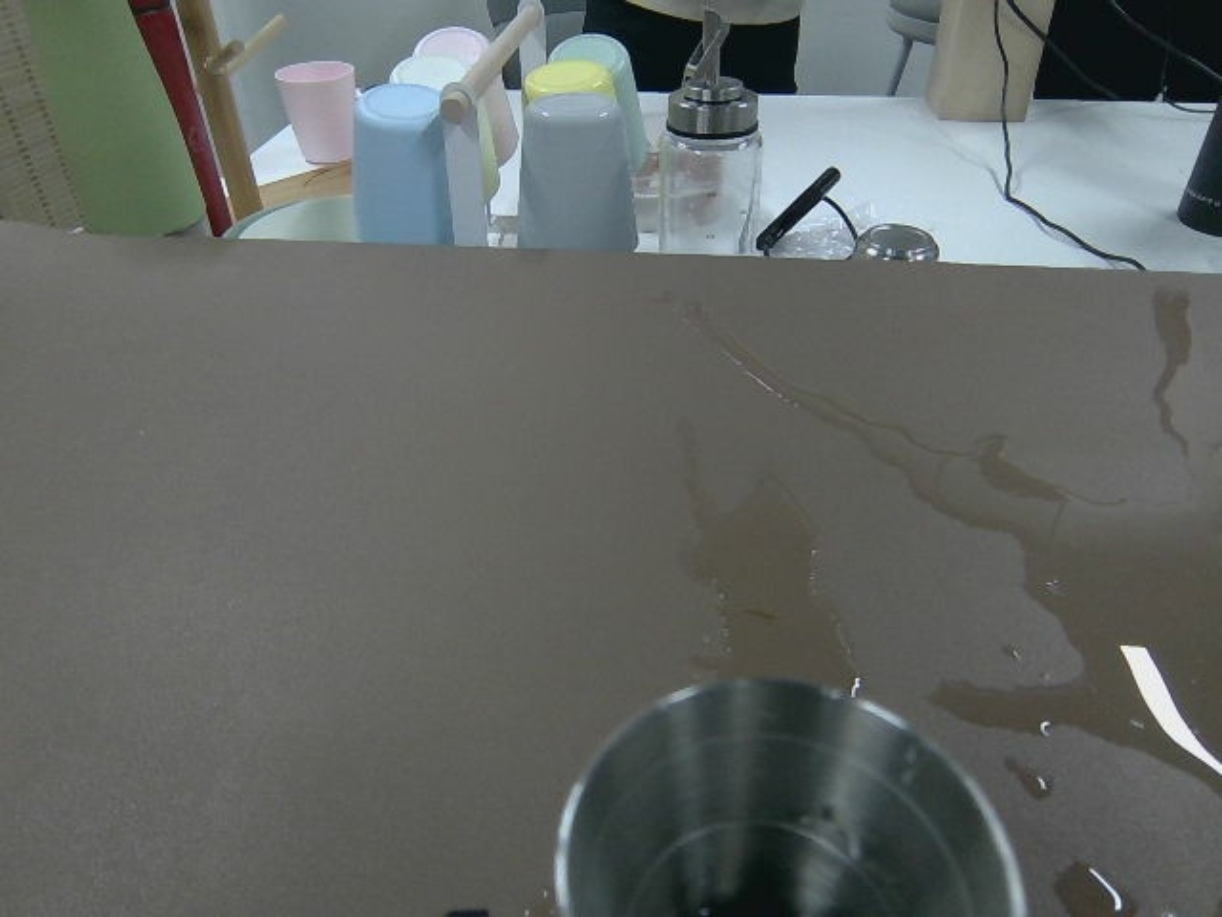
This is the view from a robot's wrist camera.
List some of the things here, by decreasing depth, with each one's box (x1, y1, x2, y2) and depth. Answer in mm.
1. pink plastic cup: [275, 61, 355, 164], 837 mm
2. black cylindrical object: [1178, 105, 1222, 235], 739 mm
3. black handle: [756, 166, 840, 252], 677 mm
4. round metal lid: [853, 224, 939, 262], 609 mm
5. pink plastic cup: [412, 27, 519, 164], 606 mm
6. yellow plastic cup: [523, 59, 617, 103], 546 mm
7. green cylinder: [25, 0, 204, 235], 514 mm
8. blue plastic cup: [353, 84, 454, 245], 504 mm
9. gray plastic cup: [517, 94, 638, 250], 497 mm
10. glass dispenser bottle: [659, 10, 762, 254], 489 mm
11. round metal lid: [666, 76, 758, 138], 483 mm

